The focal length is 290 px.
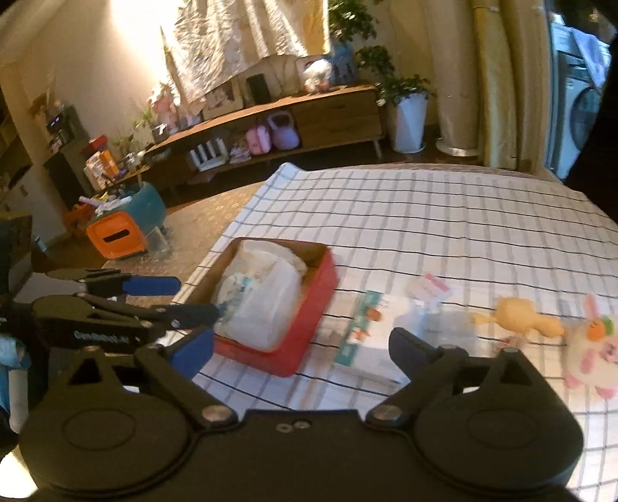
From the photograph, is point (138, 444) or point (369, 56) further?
point (369, 56)

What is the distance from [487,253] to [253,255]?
1.205ft

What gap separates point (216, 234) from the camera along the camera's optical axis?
626 millimetres

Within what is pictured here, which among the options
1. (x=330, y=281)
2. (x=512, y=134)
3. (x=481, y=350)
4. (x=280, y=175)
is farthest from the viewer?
(x=512, y=134)

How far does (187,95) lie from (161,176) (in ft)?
2.105

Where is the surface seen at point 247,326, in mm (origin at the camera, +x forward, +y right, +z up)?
(328, -67, -75)

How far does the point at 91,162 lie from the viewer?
1838 mm

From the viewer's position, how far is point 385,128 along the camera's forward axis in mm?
1572

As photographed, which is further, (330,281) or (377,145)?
(377,145)

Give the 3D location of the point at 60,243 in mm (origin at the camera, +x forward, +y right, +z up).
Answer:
(2449, -2849, 223)

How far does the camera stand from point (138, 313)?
0.149 m

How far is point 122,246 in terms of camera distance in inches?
24.61

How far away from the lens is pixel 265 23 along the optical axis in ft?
4.246

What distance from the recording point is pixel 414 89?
1364mm

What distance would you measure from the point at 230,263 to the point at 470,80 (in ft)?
5.316

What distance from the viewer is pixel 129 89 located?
1651mm

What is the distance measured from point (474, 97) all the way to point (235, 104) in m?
1.562
